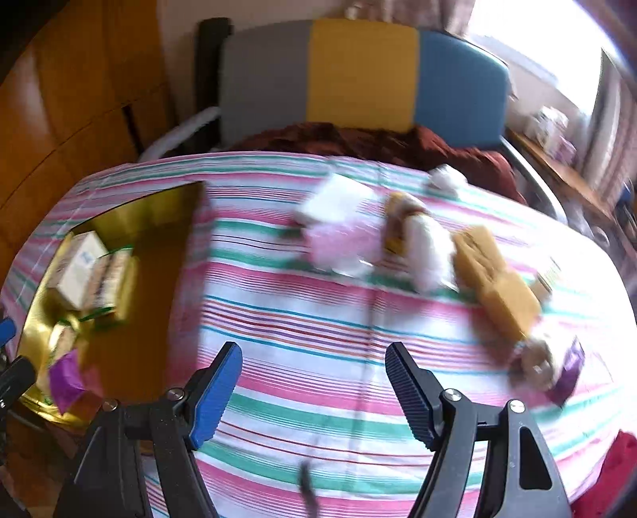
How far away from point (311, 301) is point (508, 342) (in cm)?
20.8

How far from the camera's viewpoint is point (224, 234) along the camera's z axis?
268 mm

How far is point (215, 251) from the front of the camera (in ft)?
0.826

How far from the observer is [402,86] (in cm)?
60.3

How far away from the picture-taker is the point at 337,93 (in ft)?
2.217

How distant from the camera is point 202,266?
0.206 metres

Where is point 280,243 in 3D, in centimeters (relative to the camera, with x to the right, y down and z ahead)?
(-3.5, -3.7, 25.9)

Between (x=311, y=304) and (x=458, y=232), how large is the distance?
0.178 meters

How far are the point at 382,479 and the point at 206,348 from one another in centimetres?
17.3

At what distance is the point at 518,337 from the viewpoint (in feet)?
0.546

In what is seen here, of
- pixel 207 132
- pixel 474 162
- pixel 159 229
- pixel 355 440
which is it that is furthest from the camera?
pixel 207 132

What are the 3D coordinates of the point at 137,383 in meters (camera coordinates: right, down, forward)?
(-0.159, 0.095, 0.165)

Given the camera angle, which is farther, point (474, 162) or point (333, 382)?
point (474, 162)

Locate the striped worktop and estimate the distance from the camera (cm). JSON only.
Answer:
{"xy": [319, 319], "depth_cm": 20.3}

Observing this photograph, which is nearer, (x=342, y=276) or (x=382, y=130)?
(x=342, y=276)

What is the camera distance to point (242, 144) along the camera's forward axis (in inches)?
24.21

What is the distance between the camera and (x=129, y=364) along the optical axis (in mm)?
175

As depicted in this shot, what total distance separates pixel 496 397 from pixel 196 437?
0.751 feet
